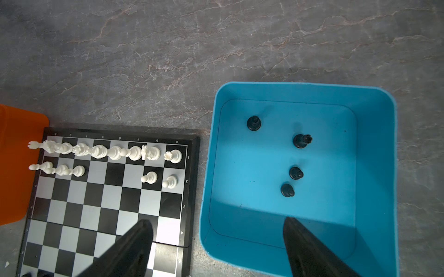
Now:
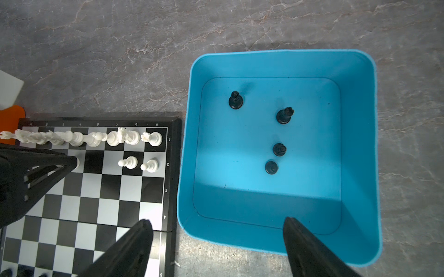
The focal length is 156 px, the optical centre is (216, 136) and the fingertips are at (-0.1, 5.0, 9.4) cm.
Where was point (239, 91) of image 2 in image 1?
[258, 115]
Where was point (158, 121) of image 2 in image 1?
[178, 139]
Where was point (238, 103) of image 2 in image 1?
[257, 126]
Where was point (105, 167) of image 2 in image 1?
[126, 180]
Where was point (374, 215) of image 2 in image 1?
[391, 243]
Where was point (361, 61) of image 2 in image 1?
[381, 98]
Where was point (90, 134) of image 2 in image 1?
[112, 148]
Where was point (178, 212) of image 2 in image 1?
[195, 228]
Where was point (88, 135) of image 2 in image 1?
[111, 149]
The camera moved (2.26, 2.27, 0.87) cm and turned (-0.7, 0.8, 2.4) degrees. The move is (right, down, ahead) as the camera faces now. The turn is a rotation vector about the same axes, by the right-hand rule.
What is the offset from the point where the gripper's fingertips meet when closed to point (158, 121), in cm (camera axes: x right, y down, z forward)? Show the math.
In image 1: (178, 139)
Lens distortion: small
Corrected for the turn = (178, 139) rotated by (0.7, -0.8, -2.4) degrees = (176, 139)
Shift in x = 176 - 158 = 18 px
Pixels from centre = 176 - 216 = -40 px
Depth = (focal length · move right - pixels from centre · move ahead) / shift = (156 · 2.26 - (-40) · 0.87) / 18 = (352.56 - (-34.8)) / 18 = 387.36 / 18 = 21.5 cm
Right of the camera ≈ -8.2 cm
Down from the camera ≈ -2.0 cm
From the fingertips = (right, down, depth) - fingertips = (-8.2, -2.0, 21.5) - (-0.1, 5.0, 9.4) = (-8.1, -7.0, 12.1) cm
Is that point where the fingertips would close? no
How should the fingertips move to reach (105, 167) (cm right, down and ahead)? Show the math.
In image 1: (126, 180)
Lens distortion: small
Corrected for the turn = (126, 180) rotated by (0.7, -0.8, -2.4) degrees = (125, 182)
Shift in x = 125 - 105 = 20 px
Pixels from centre = 125 - 216 = -91 px
Depth = (focal length · move right - pixels from centre · move ahead) / shift = (156 · 2.26 - (-91) · 0.87) / 20 = (352.56 - (-79.17)) / 20 = 431.73 / 20 = 21.6 cm
Right of the camera ≈ -15.4 cm
Down from the camera ≈ 4.0 cm
From the fingertips = (right, down, depth) - fingertips = (-15.4, 4.0, 21.6) - (-0.1, 5.0, 9.4) = (-15.3, -1.0, 12.2) cm
Is that point where the fingertips would close? no
